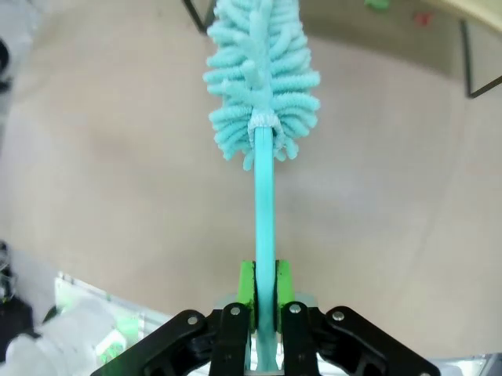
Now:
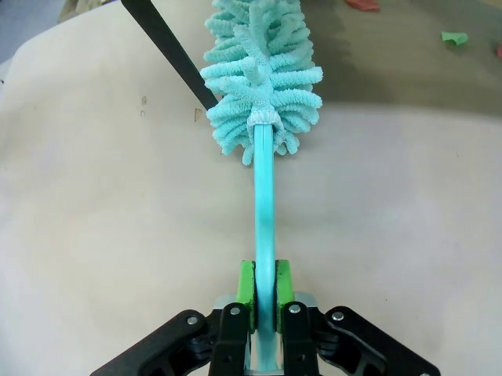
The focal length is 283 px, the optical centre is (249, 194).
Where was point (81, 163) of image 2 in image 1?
[109, 49]
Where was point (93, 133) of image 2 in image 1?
[121, 32]
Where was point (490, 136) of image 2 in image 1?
[383, 68]
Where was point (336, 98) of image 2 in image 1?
hidden
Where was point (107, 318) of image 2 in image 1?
[103, 146]
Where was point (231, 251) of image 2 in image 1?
[191, 103]
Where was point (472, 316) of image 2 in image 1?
[348, 183]
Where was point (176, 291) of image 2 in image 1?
[153, 125]
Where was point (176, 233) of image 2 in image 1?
[161, 91]
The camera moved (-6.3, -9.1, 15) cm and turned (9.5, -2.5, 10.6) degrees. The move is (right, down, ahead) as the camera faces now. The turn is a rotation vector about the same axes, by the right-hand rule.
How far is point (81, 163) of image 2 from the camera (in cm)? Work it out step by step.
Match in image 1: (109, 49)
Lens distortion: too large to triangulate
Estimated depth ≈ 26.0 cm
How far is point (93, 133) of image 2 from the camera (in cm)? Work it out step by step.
Match in image 1: (121, 32)
Lens distortion: too large to triangulate
Estimated depth ≈ 26.1 cm
